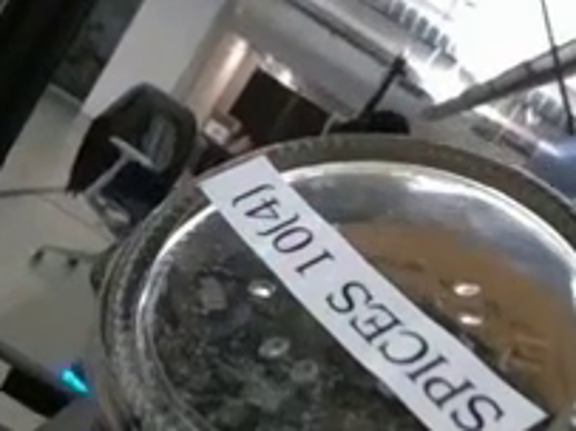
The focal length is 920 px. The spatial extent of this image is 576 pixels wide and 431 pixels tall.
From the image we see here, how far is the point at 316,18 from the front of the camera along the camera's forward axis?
558.8 centimetres

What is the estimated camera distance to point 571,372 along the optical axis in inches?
3.26

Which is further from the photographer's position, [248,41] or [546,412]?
[248,41]

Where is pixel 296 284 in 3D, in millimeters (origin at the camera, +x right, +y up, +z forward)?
(1, -7, 90)

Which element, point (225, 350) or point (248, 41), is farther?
point (248, 41)

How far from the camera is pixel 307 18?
5595 millimetres

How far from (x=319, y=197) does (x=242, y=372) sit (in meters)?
0.024

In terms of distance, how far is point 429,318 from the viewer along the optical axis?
87 mm

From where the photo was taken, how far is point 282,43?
561.9 centimetres

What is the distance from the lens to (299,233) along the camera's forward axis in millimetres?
95

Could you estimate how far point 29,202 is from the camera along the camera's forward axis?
5135 mm

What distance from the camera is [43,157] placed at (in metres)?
5.722

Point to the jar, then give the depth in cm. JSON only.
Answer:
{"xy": [370, 347], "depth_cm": 8.4}

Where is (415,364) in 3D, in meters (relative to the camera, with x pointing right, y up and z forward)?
(0.012, -0.014, 0.083)

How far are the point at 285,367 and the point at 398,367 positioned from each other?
10mm

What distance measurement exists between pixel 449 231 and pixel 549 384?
2.0cm
